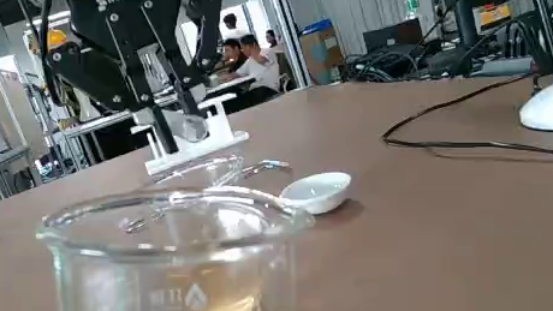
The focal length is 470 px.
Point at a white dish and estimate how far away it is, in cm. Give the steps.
Location: (322, 192)
Edges: (281, 193), (346, 193)
Size in the image = 346 - 281 = 65 px
Physical size ~ 6.3 cm
Depth = focal length * physical size / size in the image = 470 * 6.3 / 65 = 45.6 cm
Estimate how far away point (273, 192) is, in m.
0.543
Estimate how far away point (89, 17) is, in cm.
29.9
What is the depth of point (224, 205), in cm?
15.9
